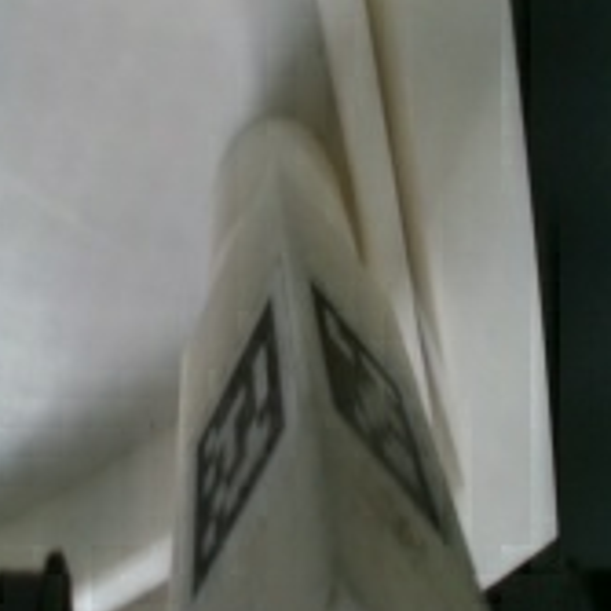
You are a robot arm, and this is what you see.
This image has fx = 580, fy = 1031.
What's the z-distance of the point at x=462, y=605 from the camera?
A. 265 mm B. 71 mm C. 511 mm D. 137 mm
B
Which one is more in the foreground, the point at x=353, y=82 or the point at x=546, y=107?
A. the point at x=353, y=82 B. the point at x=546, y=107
A
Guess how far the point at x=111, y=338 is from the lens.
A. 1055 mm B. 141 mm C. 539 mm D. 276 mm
B
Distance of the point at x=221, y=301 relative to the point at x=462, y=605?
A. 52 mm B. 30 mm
A
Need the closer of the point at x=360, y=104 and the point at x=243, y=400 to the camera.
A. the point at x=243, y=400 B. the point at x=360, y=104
A
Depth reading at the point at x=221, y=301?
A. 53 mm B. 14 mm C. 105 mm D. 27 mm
C
